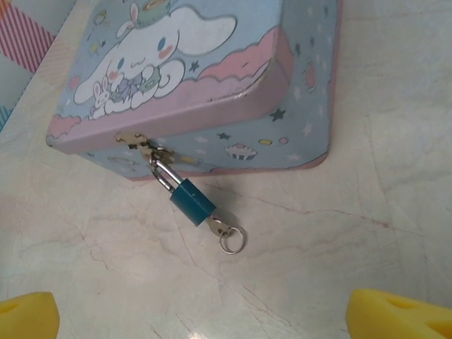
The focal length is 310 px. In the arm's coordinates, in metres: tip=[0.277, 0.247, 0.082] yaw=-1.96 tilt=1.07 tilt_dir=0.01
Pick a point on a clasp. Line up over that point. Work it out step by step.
Clasp: at (133, 140)
Spot straight below the gripper: (291, 322)
Offset right in the image: about -0.053 m
Offset up in the image: about 0.092 m
Image right, in the arm's axes = (cos(yaw), sin(yaw)) = (cos(-1.96), sin(-1.96)) = (-0.379, -0.925)
Image up, in the arm's axes = (-sin(yaw), cos(yaw)) = (0.925, -0.379)
Move = offset right * image right + offset up * image up = -0.053 * (-0.379, -0.925) + 0.092 * (0.925, -0.379) = (0.105, 0.014) m
Goal = tip + move = (0.277, 0.247) + (0.105, 0.014) = (0.382, 0.261) m
Distance to move = sqrt(0.105^2 + 0.014^2) = 0.106 m
Lined up already (within 0.02 m)? 0.106 >= 0.02, so no
